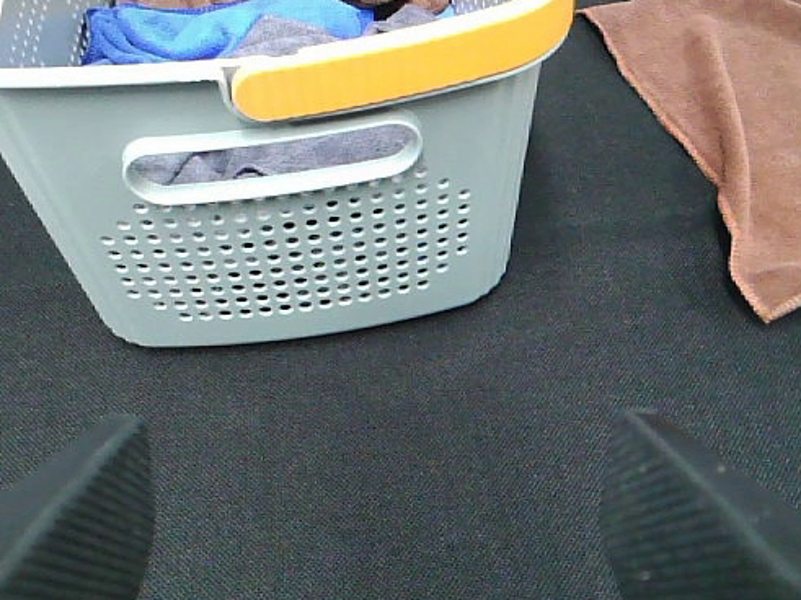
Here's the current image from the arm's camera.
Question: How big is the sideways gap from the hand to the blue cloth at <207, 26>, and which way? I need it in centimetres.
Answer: left 9.7

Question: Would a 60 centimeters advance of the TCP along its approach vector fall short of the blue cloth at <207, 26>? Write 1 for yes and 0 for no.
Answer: 0

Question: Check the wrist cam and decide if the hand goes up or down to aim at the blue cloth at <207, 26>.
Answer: up

